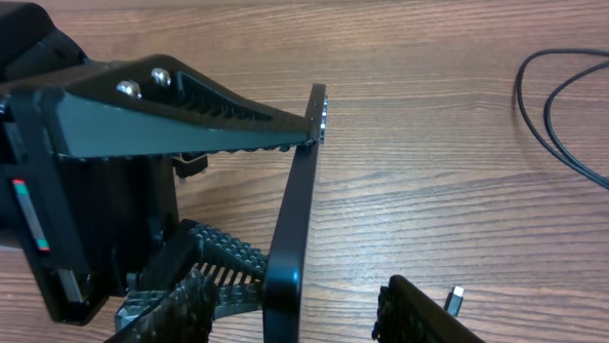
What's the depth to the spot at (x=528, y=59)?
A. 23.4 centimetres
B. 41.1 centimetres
B
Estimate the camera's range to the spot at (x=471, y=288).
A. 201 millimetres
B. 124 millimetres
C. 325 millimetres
C
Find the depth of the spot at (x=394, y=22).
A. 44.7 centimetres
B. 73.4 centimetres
A
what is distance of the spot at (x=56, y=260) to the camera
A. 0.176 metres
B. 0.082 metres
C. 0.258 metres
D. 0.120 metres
D
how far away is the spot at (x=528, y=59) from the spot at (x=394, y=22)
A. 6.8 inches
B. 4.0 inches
A
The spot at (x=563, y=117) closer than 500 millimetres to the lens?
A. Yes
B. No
A
